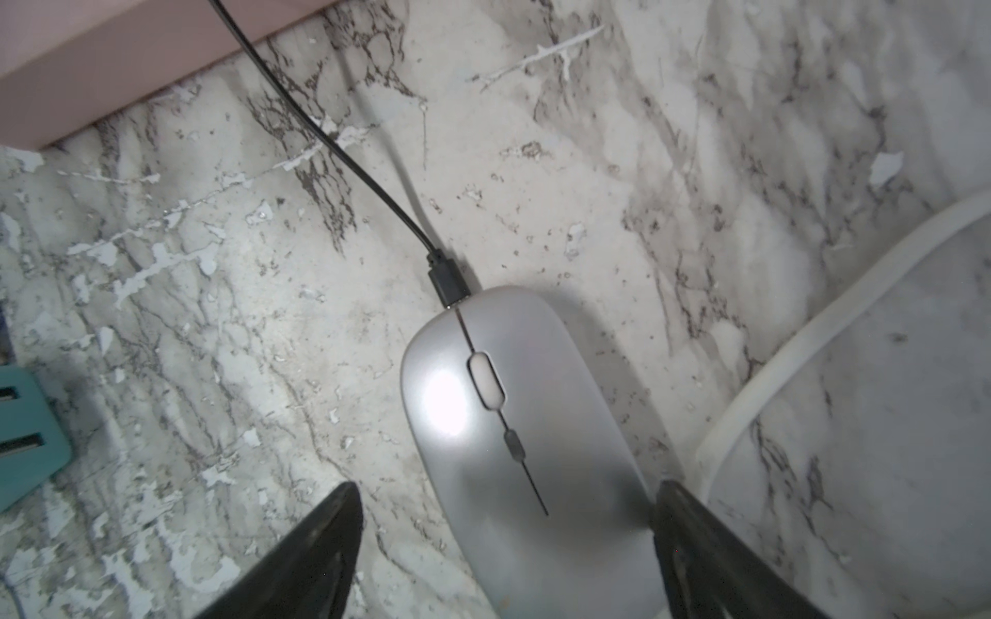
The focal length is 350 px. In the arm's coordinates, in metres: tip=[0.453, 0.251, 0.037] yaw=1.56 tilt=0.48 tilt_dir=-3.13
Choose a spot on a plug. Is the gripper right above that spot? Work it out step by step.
Plug: pixel (450, 282)
Spot straight below the gripper: (500, 505)
Offset right in the image ≈ -0.018 m
Offset up in the image ≈ 0.059 m
Image right, in the arm's axes = (cos(yaw), sin(yaw)) = (cos(1.56), sin(1.56)) = (0.011, 1.000)
Image up, in the arm's axes = (-sin(yaw), cos(yaw)) = (-1.000, 0.011)
Move = offset right * image right + offset up * image up = -0.018 * (0.011, 1.000) + 0.059 * (-1.000, 0.011) = (-0.059, -0.017) m
Goal = tip + move = (0.453, 0.251) + (-0.059, -0.017) = (0.394, 0.234) m
Length of the move = sqrt((-0.059)^2 + (-0.017)^2) = 0.061 m
Lined up (within 0.02 m)? 0.061 >= 0.02, so no
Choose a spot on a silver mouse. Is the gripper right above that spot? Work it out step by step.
Silver mouse: pixel (526, 428)
Spot straight below the gripper: (500, 505)
Offset right in the image ≈ 0.007 m
Offset up in the image ≈ 0.021 m
Image right, in the arm's axes = (cos(yaw), sin(yaw)) = (cos(1.56), sin(1.56)) = (0.011, 1.000)
Image up, in the arm's axes = (-sin(yaw), cos(yaw)) = (-1.000, 0.011)
Move = offset right * image right + offset up * image up = 0.007 * (0.011, 1.000) + 0.021 * (-1.000, 0.011) = (-0.021, 0.007) m
Goal = tip + move = (0.453, 0.251) + (-0.021, 0.007) = (0.432, 0.258) m
Length of the move = sqrt((-0.021)^2 + 0.007^2) = 0.022 m
Lined up (within 0.02 m)? 0.022 >= 0.02, so no
